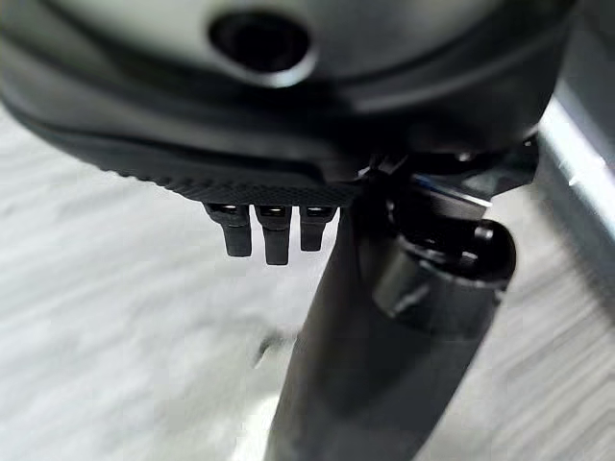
what depth is the point at (446, 254) at
Round it. Tell me briefly. Its depth is about 0.07 m.
quick q: the point at (446, 310) under 0.04 m from the cam? True or false? False
What distance is the point at (320, 326) from the camera at? Round it. Tell me briefly. About 0.10 m from the camera.
Tell me if the point at (267, 148) is farther away than the point at (332, 320). True or false? False
Where along the depth axis is the point at (373, 297), counting from the camera? Round it. Tell me briefly. Its depth is about 0.08 m.
Compute the depth of the point at (427, 135) in camera coordinates. Round it. Tell me briefly. 0.06 m from the camera.
Work out how far the point at (320, 326) is from the point at (373, 297). Round it. Tell me briefly. 0.03 m
